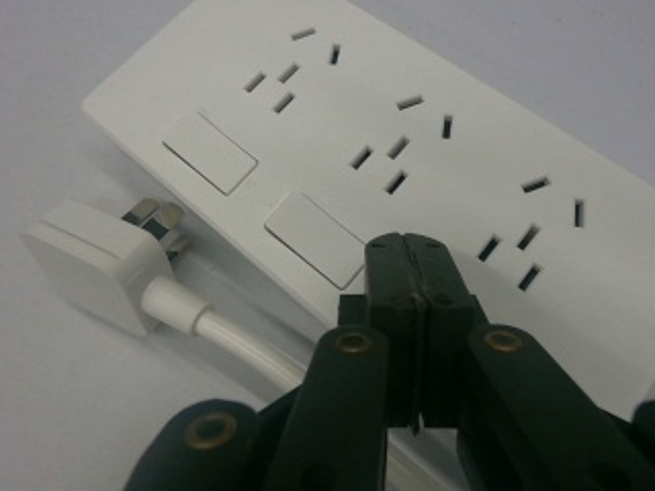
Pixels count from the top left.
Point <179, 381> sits 141 mm from the camera.
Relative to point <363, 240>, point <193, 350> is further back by 23 mm.
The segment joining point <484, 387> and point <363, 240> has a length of 62 mm.
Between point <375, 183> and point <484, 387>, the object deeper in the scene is point <375, 183>.
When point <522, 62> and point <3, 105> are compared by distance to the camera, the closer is point <522, 62>.
